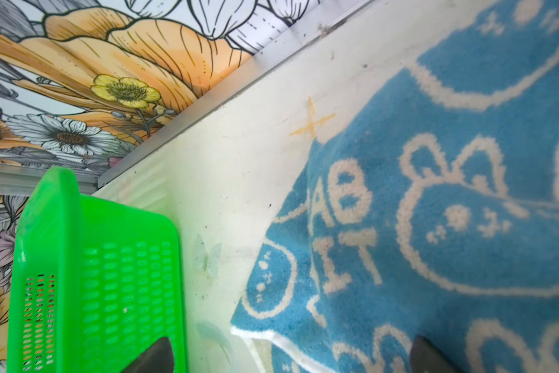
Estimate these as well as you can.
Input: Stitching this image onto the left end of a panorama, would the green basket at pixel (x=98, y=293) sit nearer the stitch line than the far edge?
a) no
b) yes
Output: a
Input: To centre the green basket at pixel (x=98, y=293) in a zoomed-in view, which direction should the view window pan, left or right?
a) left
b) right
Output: a
